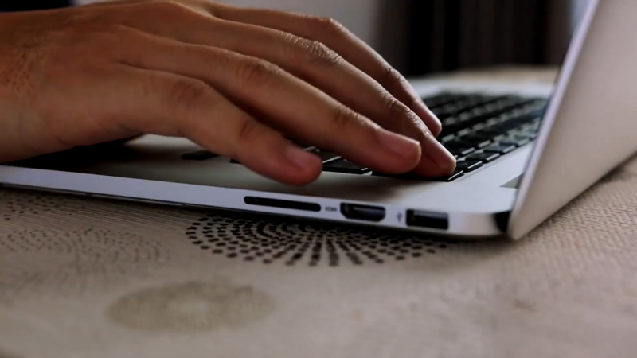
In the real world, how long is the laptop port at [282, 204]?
Roughly 2.2 cm
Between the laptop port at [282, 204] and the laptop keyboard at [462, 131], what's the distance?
Roughly 14.3 cm
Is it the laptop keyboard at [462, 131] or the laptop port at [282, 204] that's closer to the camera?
The laptop port
